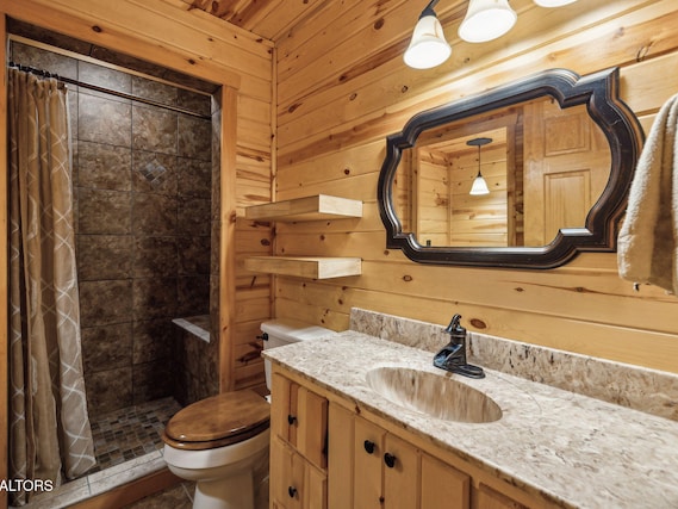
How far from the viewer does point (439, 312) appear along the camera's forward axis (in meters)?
1.27

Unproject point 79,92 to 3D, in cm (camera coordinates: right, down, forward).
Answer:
(-181, -113, 222)

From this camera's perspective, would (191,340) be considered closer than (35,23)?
No

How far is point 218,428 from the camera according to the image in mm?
1355

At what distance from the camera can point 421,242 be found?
4.41 feet

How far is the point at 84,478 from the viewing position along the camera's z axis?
165cm

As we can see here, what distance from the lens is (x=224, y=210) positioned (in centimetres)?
185

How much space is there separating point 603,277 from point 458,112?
2.32 ft

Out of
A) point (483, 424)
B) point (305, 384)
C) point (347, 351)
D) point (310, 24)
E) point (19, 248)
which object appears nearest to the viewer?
point (483, 424)

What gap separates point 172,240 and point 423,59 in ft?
7.53

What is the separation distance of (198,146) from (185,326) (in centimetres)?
151

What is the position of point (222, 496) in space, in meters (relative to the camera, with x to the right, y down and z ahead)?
(-0.49, 1.02, 1.37)

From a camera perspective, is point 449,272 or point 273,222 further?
point 273,222

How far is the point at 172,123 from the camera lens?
262 centimetres

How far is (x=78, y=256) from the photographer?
2.22 m

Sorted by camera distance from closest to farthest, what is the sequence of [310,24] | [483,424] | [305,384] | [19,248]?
[483,424], [305,384], [19,248], [310,24]

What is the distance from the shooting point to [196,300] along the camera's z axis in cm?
278

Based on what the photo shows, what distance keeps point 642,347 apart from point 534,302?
10.2 inches

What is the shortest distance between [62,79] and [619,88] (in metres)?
2.95

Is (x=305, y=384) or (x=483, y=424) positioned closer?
(x=483, y=424)

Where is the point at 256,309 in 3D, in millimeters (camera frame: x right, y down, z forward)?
(-509, 337, 2007)

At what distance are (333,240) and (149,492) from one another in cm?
160

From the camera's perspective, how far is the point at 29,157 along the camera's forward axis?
155cm
